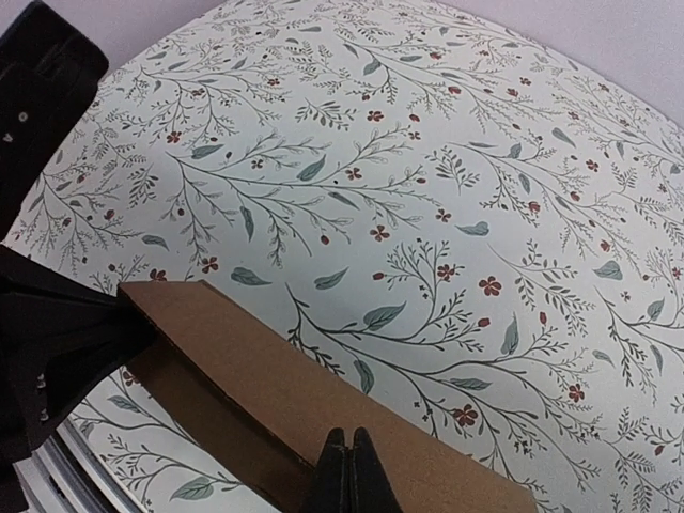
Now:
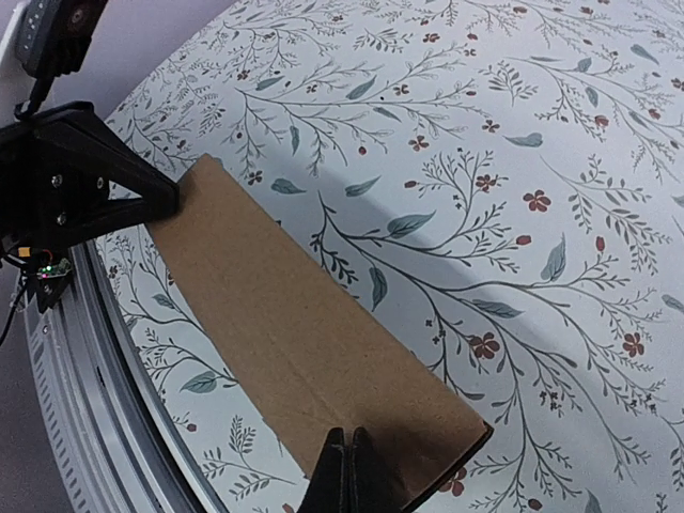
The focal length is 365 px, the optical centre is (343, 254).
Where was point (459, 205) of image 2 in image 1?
[425, 295]
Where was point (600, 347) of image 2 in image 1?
[552, 400]
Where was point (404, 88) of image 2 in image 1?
[356, 171]
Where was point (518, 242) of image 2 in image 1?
[480, 324]
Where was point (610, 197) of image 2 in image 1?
[547, 276]
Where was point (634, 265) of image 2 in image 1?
[569, 331]
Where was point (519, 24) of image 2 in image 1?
[456, 105]
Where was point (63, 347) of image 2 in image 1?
out of view
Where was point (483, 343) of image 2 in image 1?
[464, 414]
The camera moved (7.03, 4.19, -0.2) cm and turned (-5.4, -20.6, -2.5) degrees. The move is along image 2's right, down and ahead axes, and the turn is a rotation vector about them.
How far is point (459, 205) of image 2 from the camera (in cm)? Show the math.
Match in image 1: (425, 295)
Lens distortion: small
Corrected for the turn = (425, 295) rotated by (5.4, 20.6, 2.5) degrees = (580, 271)
Shift in x = 580 - 459 = 121 px
Pixels from centre = 580 - 343 = 237 px
Depth = (focal length · move right - pixels from centre · move ahead) / shift = (365 · 7.03 - 237 · (-0.2)) / 121 = (2565.95 - (-47.4)) / 121 = 2613.35 / 121 = 21.6 cm
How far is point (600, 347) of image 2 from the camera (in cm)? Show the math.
Match in image 1: (552, 400)
Lens distortion: too large to triangulate
Depth by eye ≈ 15.9 cm
